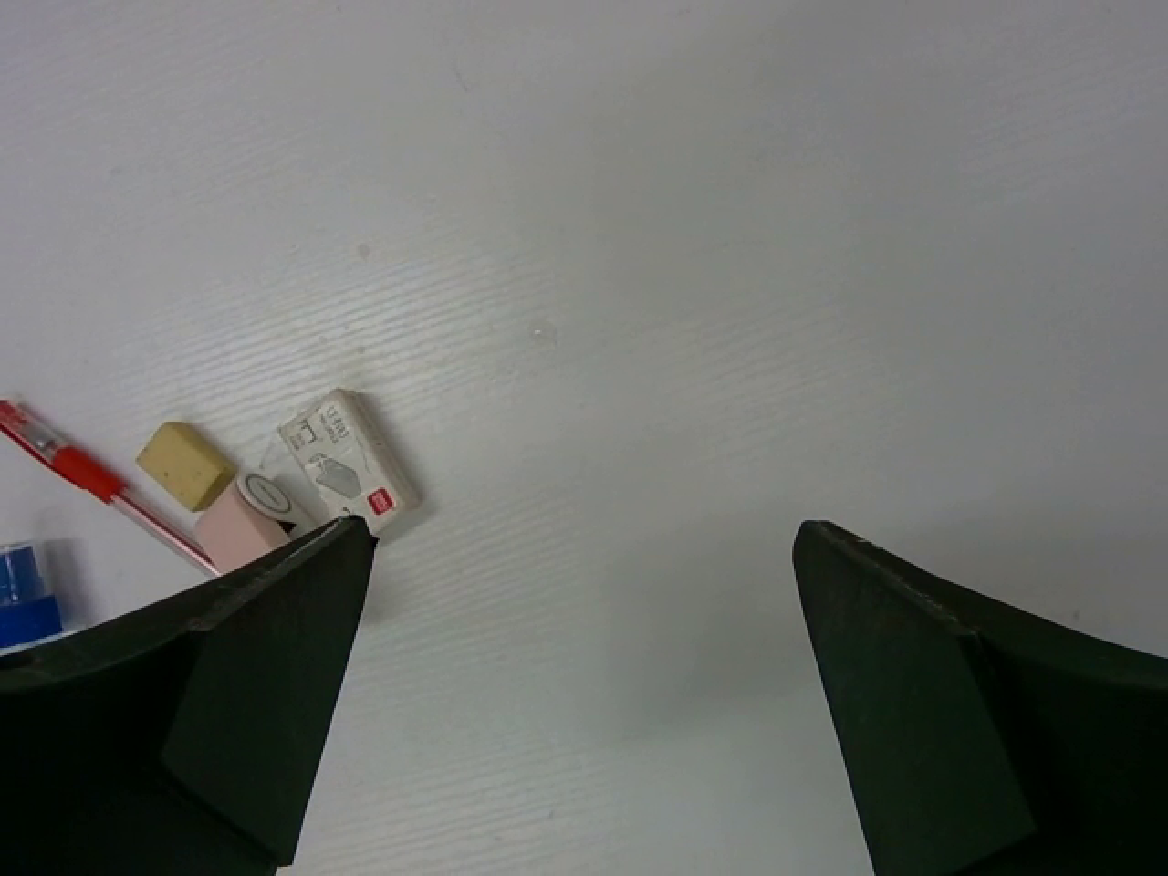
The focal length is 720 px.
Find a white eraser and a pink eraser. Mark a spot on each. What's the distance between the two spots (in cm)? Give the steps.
White eraser: pixel (334, 442), depth ≈ 27.3 cm
Pink eraser: pixel (232, 530), depth ≈ 26.1 cm
Offset in the image plane ≈ 4.6 cm
Depth offset = 27.3 - 26.1 = 1.2 cm
Distance = √(offset in the image plane² + depth offset²) = √(4.6² + 1.2²) = 4.8 cm
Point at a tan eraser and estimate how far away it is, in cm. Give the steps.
Position in the image: (179, 457)
Opposite edges: (166, 487), (207, 441)
Size in pixels = √((207 - 166)² + (487 - 441)²) = 62 px
Real size ≈ 2.4 cm
Distance = focal length × real size / size in pixels = 720 × 2.4 / 62 = 27.9 cm
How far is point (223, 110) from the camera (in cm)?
29.5
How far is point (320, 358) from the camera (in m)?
0.290
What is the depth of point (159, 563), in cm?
29.7
